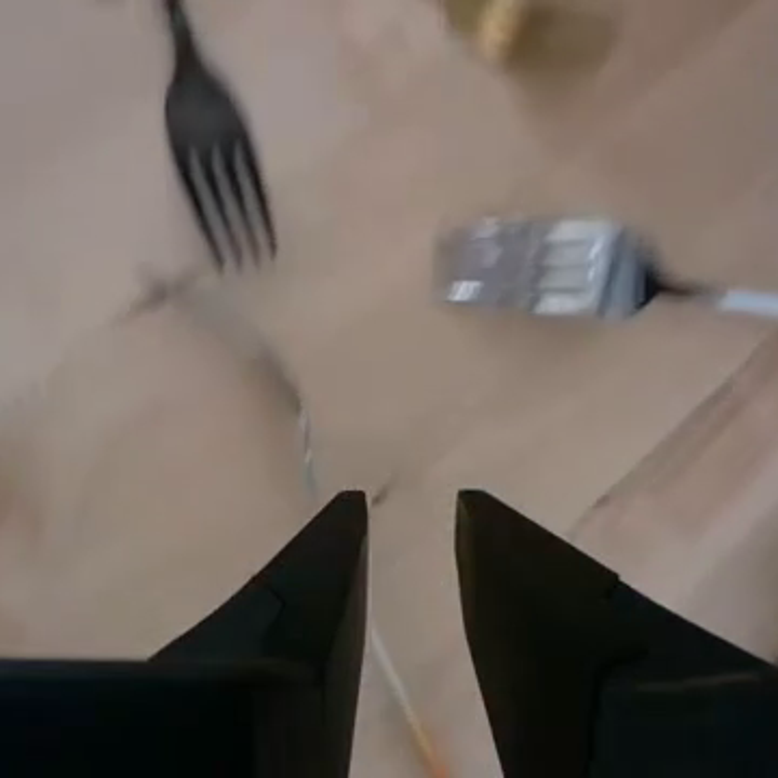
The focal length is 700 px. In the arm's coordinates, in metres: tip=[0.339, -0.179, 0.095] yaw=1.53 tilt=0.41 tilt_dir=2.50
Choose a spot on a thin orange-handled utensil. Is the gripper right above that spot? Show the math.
Thin orange-handled utensil: pixel (303, 441)
Where the gripper would land: (294, 454)
Offset right in the image ≈ 0.004 m
Offset up in the image ≈ 0.004 m
Image right, in the arm's axes = (cos(yaw), sin(yaw)) = (cos(1.53), sin(1.53)) = (0.041, 0.999)
Image up, in the arm's axes = (-sin(yaw), cos(yaw)) = (-0.999, 0.041)
Move = offset right × image right + offset up × image up = 0.004 × (0.041, 0.999) + 0.004 × (-0.999, 0.041) = (-0.004, 0.004) m
New position = tip + move = (0.339, -0.179) + (-0.004, 0.004) = (0.335, -0.175) m
Length of the move = √((-0.004)² + 0.004²) = 0.006 m
Lined up (within 0.02 m)? 0.006 < 0.02, so yes
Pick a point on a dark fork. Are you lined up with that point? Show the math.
Dark fork: pixel (212, 150)
Where the gripper would land: (294, 454)
Offset right in the image ≈ -0.024 m
Offset up in the image ≈ 0.090 m
Image right, in the arm's axes = (cos(yaw), sin(yaw)) = (cos(1.53), sin(1.53)) = (0.041, 0.999)
Image up, in the arm's axes = (-sin(yaw), cos(yaw)) = (-0.999, 0.041)
Move = offset right × image right + offset up × image up = -0.024 × (0.041, 0.999) + 0.090 × (-0.999, 0.041) = (-0.091, -0.020) m
New position = tip + move = (0.339, -0.179) + (-0.091, -0.020) = (0.248, -0.199) m
Length of the move = √((-0.091)² + (-0.020)²) = 0.093 m
Lined up (within 0.02 m)? 0.093 ≥ 0.02, so no
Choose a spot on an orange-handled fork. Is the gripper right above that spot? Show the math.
Orange-handled fork: pixel (554, 264)
Where the gripper would land: (294, 454)
Offset right in the image ≈ 0.074 m
Offset up in the image ≈ 0.056 m
Image right, in the arm's axes = (cos(yaw), sin(yaw)) = (cos(1.53), sin(1.53)) = (0.041, 0.999)
Image up, in the arm's axes = (-sin(yaw), cos(yaw)) = (-0.999, 0.041)
Move = offset right × image right + offset up × image up = 0.074 × (0.041, 0.999) + 0.056 × (-0.999, 0.041) = (-0.053, 0.076) m
New position = tip + move = (0.339, -0.179) + (-0.053, 0.076) = (0.286, -0.103) m
Length of the move = √((-0.053)² + 0.076²) = 0.093 m
Lined up (within 0.02 m)? 0.093 ≥ 0.02, so no
